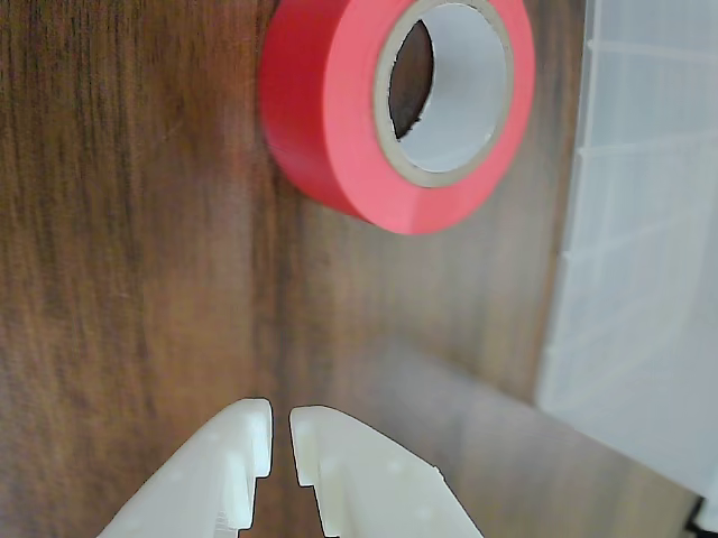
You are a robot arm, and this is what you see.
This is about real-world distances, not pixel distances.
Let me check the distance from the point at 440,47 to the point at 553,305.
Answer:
A straight line from the point at 440,47 to the point at 553,305 would be 0.141 metres long.
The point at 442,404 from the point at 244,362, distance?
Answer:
As the crow flies, the point at 442,404 to the point at 244,362 is 0.097 metres.
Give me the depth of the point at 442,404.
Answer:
The point at 442,404 lies at roughly 0.211 metres from the camera.
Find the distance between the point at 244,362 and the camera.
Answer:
From the viewpoint of this photo, the point at 244,362 is 0.156 metres away.
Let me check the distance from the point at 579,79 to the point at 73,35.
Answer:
Straight-line distance, the point at 579,79 to the point at 73,35: 0.200 metres.
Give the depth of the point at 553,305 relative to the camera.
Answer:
Looking through the camera, the point at 553,305 is about 0.233 metres away.
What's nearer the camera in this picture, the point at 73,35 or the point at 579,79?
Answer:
Looking at the point at 73,35 and the point at 579,79, the camera sits closer to the point at 73,35.
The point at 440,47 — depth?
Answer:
From where the picture was taken, the point at 440,47 is about 0.152 metres away.
